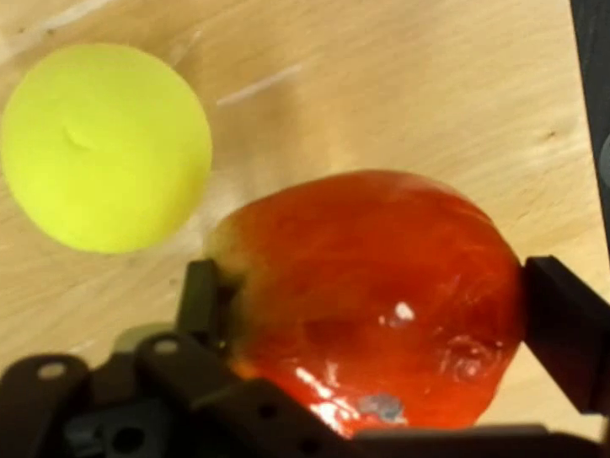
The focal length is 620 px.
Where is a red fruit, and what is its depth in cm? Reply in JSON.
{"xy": [368, 261], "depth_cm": 13.1}
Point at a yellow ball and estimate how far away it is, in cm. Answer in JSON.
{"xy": [105, 142], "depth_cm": 16.3}
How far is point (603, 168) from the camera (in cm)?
130.4
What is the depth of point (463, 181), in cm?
24.6
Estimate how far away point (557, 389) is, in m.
0.34
